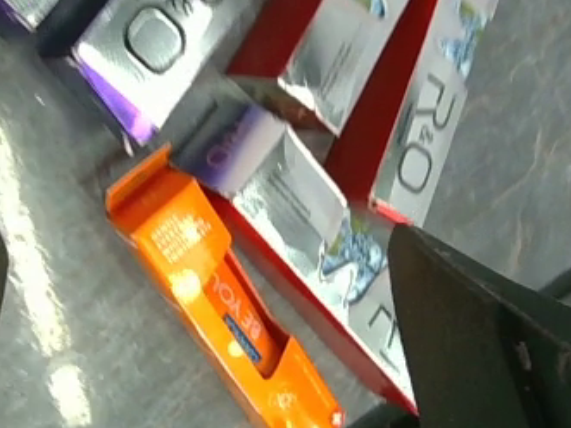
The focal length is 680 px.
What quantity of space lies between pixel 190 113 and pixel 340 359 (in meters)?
0.17

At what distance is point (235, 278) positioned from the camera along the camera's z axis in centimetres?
33.4

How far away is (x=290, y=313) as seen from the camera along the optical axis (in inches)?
14.89

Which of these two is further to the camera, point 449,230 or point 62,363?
point 449,230

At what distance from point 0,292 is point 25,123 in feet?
0.48

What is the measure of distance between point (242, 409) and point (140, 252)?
0.12 metres

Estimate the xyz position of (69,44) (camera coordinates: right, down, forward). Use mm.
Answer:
(-81, -64, 244)

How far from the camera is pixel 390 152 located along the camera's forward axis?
1.152ft

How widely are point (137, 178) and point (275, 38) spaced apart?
94mm

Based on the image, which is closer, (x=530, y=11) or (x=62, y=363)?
(x=62, y=363)

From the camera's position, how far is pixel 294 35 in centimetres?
31.0

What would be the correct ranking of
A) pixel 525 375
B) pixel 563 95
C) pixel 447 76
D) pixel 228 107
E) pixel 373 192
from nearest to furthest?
pixel 525 375
pixel 228 107
pixel 373 192
pixel 447 76
pixel 563 95

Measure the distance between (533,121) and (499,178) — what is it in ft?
0.18

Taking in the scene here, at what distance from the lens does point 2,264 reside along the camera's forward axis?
14.2 cm

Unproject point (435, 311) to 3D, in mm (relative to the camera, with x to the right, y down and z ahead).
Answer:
(26, 17, 125)

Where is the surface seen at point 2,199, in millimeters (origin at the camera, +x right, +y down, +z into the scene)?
(-117, -6, 268)

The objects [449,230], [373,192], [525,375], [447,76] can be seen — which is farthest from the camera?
[449,230]

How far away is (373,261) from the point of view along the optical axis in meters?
0.36

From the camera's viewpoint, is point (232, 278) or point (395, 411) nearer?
point (232, 278)

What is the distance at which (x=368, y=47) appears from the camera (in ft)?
1.09

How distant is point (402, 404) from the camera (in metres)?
0.40

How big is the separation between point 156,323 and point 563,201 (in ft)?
1.17

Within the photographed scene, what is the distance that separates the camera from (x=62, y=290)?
291mm
